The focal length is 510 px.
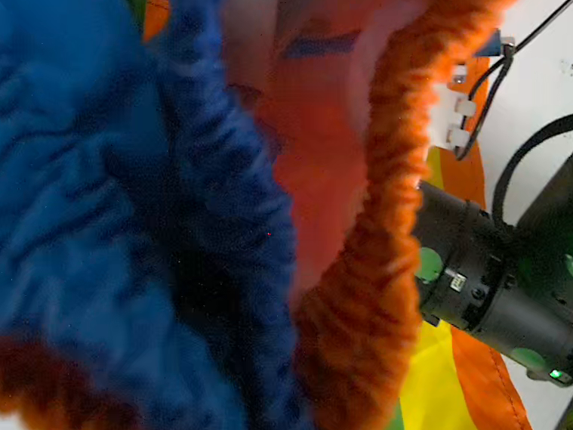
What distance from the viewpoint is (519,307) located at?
241mm

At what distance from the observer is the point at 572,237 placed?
0.200 metres

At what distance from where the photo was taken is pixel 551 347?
9.58 inches

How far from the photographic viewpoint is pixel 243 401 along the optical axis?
0.075 meters

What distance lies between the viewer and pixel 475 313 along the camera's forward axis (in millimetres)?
253

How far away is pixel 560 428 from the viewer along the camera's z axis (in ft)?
0.812

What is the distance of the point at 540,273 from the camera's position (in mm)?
222

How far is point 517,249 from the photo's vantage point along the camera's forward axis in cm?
23.5
